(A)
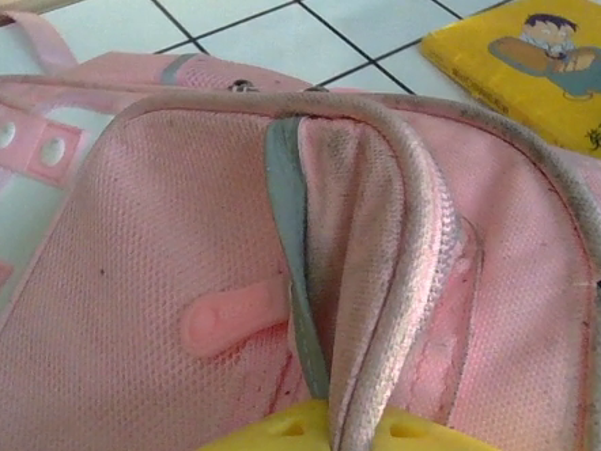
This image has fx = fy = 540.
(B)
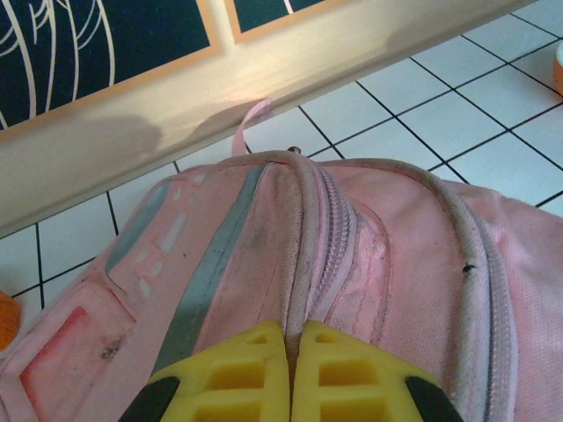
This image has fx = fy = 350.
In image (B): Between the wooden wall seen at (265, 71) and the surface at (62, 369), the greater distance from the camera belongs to the wooden wall seen at (265, 71).
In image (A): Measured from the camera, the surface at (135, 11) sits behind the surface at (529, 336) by 35.1cm.
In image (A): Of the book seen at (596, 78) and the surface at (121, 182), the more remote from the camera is the book seen at (596, 78).
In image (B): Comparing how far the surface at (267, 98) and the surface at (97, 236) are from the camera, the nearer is the surface at (97, 236).
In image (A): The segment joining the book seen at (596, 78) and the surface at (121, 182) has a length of 34.8cm.
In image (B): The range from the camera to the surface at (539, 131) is 43.2cm.
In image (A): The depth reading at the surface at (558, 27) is 40.8cm.
